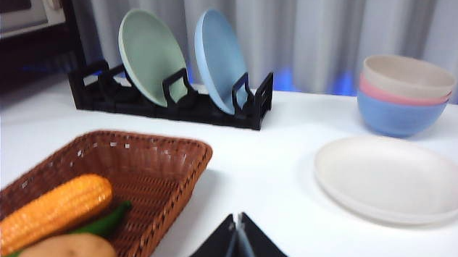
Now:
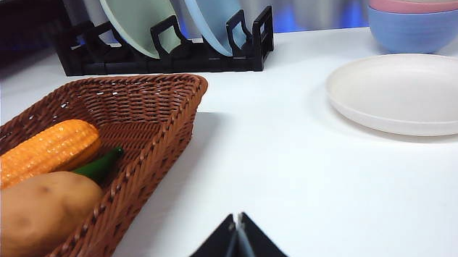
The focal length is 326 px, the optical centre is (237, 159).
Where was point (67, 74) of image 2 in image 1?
[78, 108]
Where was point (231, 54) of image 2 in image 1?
[233, 113]
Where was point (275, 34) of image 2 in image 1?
[274, 93]
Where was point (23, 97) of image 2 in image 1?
[34, 127]
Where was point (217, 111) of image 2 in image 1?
[216, 169]
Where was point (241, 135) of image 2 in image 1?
[237, 197]
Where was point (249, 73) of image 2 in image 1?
[247, 131]
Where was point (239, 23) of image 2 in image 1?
[243, 85]
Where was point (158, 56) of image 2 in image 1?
[166, 105]
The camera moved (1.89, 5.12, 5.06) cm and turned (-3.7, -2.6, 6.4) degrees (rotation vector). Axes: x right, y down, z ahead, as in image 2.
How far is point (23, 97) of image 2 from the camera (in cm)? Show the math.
Same point in image 1: (34, 127)
Lens distortion: small
Without the rotation = (34, 127) rotated by (3.7, 2.6, -6.4) degrees = (49, 128)
Shift in y = 128 - 97 = 31 px
Pixels from centre = 128 - 159 = -31 px
Depth = (focal length × move down - pixels from centre × move ahead) / shift = (326 × 5.12 - (-31) × 5.06) / 31 = (1669.12 - (-156.86)) / 31 = 1825.98 / 31 = 58.9 cm
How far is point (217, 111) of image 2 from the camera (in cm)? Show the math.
Same point in image 1: (216, 169)
Lens distortion: small
Without the rotation = (216, 169) rotated by (3.7, 2.6, -6.4) degrees = (231, 149)
Shift in y = 149 - 111 = 38 px
Pixels from centre = 149 - 159 = -10 px
Depth = (focal length × move down - pixels from centre × move ahead) / shift = (326 × 5.12 - (-10) × 5.06) / 38 = (1669.12 - (-50.6)) / 38 = 1719.72 / 38 = 45.3 cm
